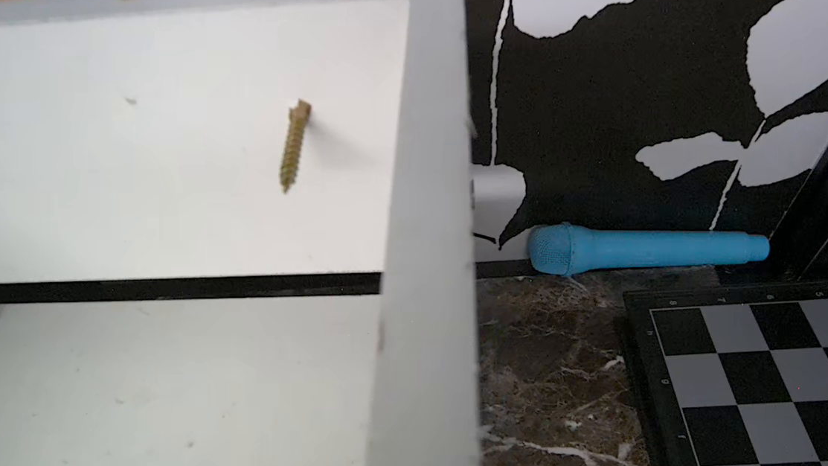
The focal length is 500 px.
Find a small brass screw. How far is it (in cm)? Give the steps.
Pixel: (298, 115)
Endpoints: (282, 189), (302, 101)
Span in the image = √((302 − 282)² + (189 − 101)²) = 90 px
Real span ≈ 2.0 cm
Depth = focal length × real span / span in the image = 500 × 2.0 / 90 = 11.1 cm
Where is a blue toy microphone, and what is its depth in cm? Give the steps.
Pixel: (566, 248)
Endpoints: (528, 249), (769, 249)
Span in the image = 769 − 528 = 241 px
Real span ≈ 23.9 cm
Depth = focal length × real span / span in the image = 500 × 23.9 / 241 = 49.6 cm
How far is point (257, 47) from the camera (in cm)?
11.4
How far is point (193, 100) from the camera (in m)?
0.123
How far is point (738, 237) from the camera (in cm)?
49.2
